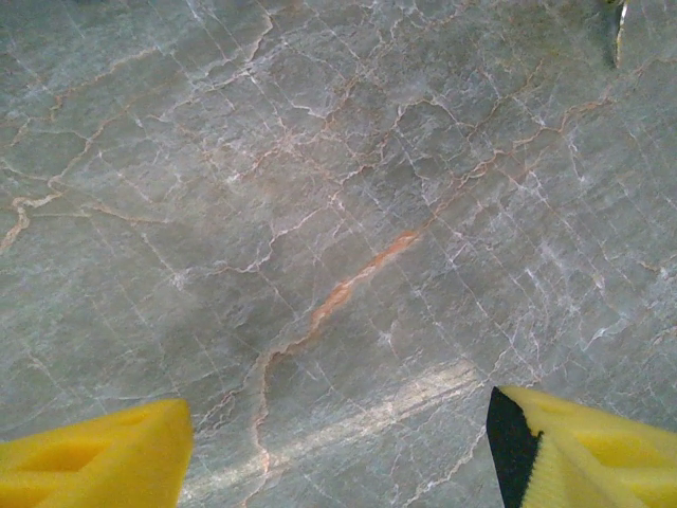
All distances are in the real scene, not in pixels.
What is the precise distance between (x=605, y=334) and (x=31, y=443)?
0.670ft

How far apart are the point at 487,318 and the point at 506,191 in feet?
0.173

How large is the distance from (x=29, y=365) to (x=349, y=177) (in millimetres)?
125

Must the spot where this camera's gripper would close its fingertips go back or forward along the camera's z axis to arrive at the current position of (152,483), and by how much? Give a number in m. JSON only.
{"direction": "back", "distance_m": 0.017}

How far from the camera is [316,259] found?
0.154 meters

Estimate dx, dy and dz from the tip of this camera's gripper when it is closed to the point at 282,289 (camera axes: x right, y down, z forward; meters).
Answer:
(-0.019, -0.022, 0.057)

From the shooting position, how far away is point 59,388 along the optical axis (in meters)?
0.135

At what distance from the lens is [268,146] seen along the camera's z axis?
5.91 inches

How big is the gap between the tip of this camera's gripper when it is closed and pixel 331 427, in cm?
6.7

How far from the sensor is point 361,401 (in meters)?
0.157

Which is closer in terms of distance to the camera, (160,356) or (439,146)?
(160,356)

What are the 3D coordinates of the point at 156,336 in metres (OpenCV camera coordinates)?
(-0.060, 0.028, 0.141)

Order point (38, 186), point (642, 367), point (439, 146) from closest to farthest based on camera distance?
point (38, 186) < point (439, 146) < point (642, 367)

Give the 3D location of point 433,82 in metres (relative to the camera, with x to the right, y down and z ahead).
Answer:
(0.040, -0.069, 0.165)

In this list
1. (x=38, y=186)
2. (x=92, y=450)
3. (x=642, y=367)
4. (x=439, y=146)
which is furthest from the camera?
(x=642, y=367)

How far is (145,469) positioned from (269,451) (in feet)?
0.271

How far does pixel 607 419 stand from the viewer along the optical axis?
0.073 m

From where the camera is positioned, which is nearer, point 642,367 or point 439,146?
point 439,146

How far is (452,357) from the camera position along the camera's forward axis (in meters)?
0.165

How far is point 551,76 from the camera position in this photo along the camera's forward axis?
177 mm

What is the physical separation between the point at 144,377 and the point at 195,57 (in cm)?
11.2

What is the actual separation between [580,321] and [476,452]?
2.82 inches

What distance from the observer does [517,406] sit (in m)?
0.079

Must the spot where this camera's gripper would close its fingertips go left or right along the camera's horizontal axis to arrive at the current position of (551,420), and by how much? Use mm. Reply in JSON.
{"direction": "right", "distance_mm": 38}

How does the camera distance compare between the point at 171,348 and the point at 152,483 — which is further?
the point at 171,348

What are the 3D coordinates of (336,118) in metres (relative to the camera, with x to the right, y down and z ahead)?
(0.001, -0.051, 0.156)

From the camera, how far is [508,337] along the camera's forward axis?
17.1 centimetres
